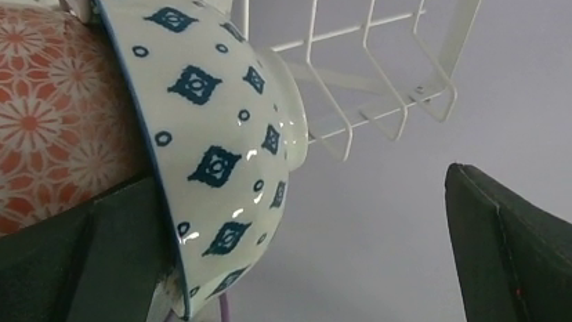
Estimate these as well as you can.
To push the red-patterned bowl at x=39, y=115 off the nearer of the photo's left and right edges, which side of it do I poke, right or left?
Right.

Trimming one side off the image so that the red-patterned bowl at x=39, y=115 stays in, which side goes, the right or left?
Right.

